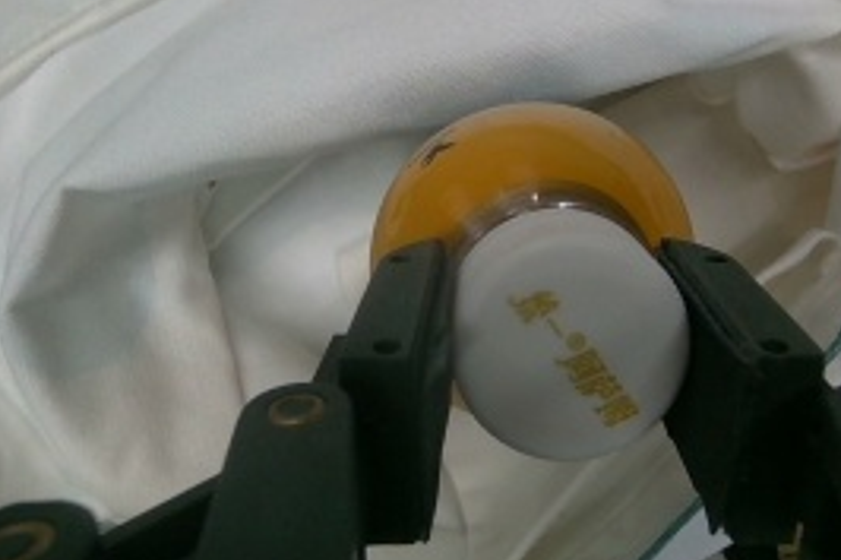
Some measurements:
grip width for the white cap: 3 cm.
